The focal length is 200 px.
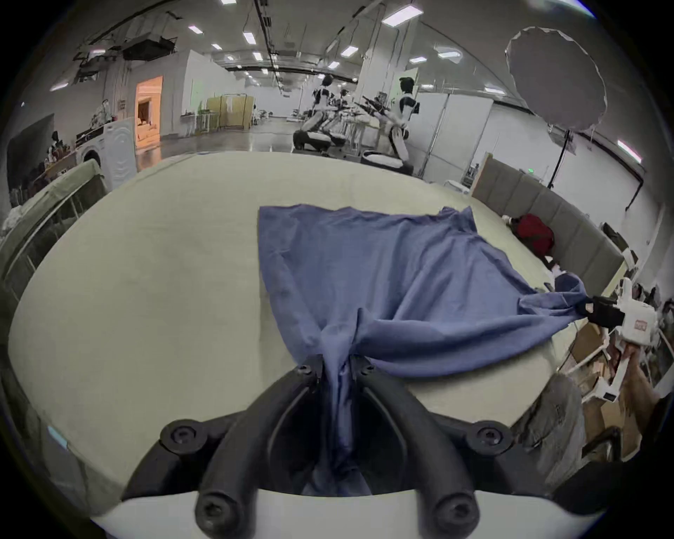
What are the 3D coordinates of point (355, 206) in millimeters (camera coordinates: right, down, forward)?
(44, -158, 478)

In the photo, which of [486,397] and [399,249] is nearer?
[486,397]

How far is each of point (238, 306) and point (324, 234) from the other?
0.18 metres

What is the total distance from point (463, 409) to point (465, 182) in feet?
10.60

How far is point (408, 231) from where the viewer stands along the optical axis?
1.317ft

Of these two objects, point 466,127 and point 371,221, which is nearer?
point 371,221

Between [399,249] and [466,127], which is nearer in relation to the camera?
[399,249]

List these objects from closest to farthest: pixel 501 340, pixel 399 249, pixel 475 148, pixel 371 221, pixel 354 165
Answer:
1. pixel 501 340
2. pixel 399 249
3. pixel 371 221
4. pixel 354 165
5. pixel 475 148

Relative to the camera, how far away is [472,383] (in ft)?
0.52

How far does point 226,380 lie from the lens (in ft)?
0.48

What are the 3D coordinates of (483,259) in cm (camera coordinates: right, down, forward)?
(36.4, -2.7, 41.0)

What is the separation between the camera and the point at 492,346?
18.1 centimetres

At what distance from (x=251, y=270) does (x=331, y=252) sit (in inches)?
4.72

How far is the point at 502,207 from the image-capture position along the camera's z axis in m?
0.95

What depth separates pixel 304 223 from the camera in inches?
13.53

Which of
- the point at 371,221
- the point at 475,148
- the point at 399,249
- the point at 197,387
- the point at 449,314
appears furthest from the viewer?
the point at 475,148

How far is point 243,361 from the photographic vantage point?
0.16 meters

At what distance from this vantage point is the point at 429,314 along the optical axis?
9.44 inches

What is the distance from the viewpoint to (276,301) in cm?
21.4

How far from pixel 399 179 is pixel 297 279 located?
0.87 metres

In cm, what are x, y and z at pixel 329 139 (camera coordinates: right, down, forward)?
(-14.9, -240.5, 317.8)

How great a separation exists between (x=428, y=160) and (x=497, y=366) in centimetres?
373.6

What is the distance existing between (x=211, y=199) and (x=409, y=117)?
260.3cm
